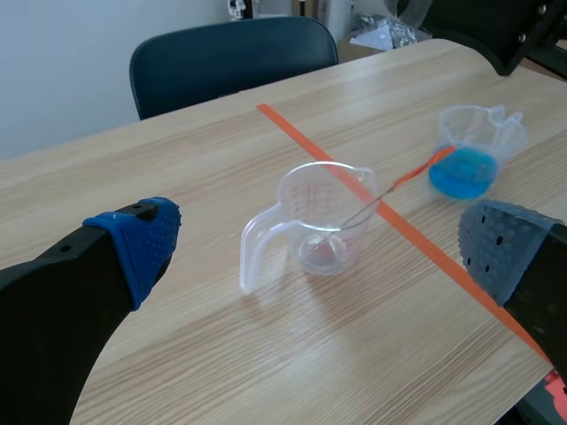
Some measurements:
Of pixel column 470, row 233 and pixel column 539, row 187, pixel column 539, row 187 is lower.
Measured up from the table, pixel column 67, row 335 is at 23 cm.
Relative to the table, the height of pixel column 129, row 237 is 23 cm.
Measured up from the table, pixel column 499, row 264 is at 22 cm.
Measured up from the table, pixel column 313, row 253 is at 5 cm.
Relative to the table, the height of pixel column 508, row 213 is 24 cm.
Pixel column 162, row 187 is 0 cm above the table.
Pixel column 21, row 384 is 24 cm above the table.
